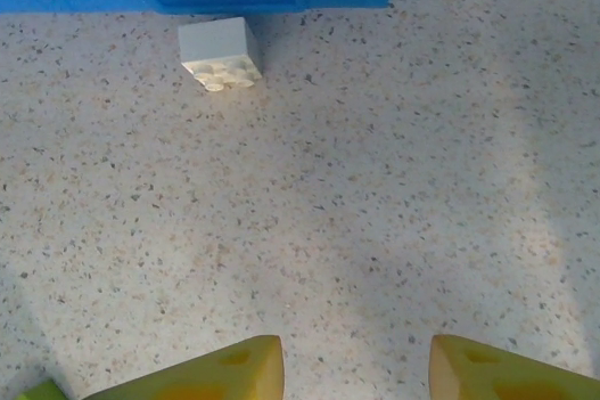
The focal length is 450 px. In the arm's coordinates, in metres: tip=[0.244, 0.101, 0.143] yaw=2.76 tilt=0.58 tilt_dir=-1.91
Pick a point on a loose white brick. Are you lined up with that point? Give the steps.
Loose white brick: at (218, 53)
Where the gripper would land: (361, 293)
Error right in the picture ~ -0.063 m
Error up in the picture ~ 0.112 m
Picture right, in the arm's axes = (cos(yaw), sin(yaw)) = (cos(2.76), sin(2.76)) = (-0.928, 0.372)
Picture up, in the arm's axes = (-sin(yaw), cos(yaw)) = (-0.372, -0.928)
Move = error right * picture right + error up * picture up = -0.063 * (-0.928, 0.372) + 0.112 * (-0.372, -0.928) = (0.017, -0.127) m
Goal = tip + move = (0.244, 0.101) + (0.017, -0.127) = (0.261, -0.026) m
Length of the move = sqrt(0.017**2 + (-0.127)**2) = 0.128 m
Lined up (within 0.02 m)? 0.128 >= 0.02, so no
